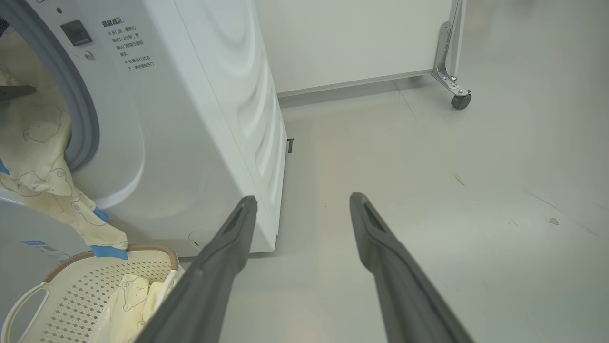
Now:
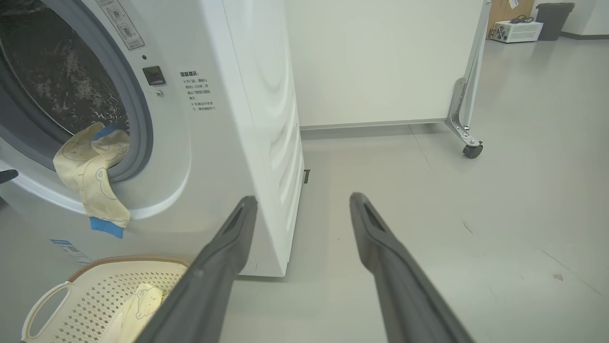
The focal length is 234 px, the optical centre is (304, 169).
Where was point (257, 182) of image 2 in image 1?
[226, 155]
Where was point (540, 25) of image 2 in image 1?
out of view
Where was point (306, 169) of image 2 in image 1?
[289, 138]
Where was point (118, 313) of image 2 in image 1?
[107, 307]
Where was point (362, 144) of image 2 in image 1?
[346, 106]
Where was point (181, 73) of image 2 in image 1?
[104, 23]
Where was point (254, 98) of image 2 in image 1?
[208, 53]
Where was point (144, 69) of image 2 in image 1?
[63, 26]
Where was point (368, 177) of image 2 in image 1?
[354, 139]
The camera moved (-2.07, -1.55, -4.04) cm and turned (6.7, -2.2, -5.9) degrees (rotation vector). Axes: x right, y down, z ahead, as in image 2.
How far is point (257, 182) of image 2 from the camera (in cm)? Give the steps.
Match in image 1: (226, 155)
Lens distortion: small
With the camera's turn undone = (226, 155) rotated by (-6.7, 2.2, 5.9) degrees = (236, 175)
Parallax in x = 236 − 257 = -21 px
Pixels from centre = 236 − 304 = -68 px
Depth = (focal length × move right − pixels from centre × move ahead) ÷ parallax = (234 × (-2.07) − (-68) × (-4.04)) ÷ (-21) = (-484.38 − 274.72) ÷ (-21) = -759.1 ÷ (-21) = 36.1 cm
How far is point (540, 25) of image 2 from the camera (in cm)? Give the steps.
Match in image 1: out of view, so can't triangulate
Estimated depth ≈ 178.0 cm
